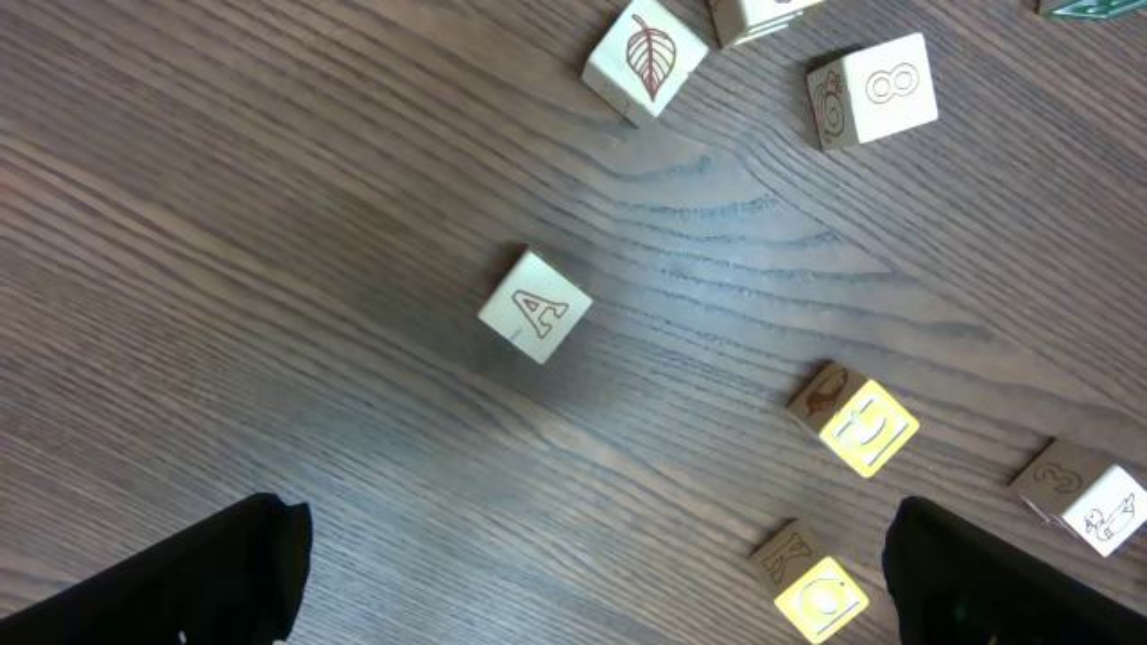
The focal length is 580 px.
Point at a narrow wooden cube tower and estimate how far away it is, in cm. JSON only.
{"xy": [814, 592], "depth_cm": 23.4}
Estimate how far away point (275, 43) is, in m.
0.214
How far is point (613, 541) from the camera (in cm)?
25.8
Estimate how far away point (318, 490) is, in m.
0.246
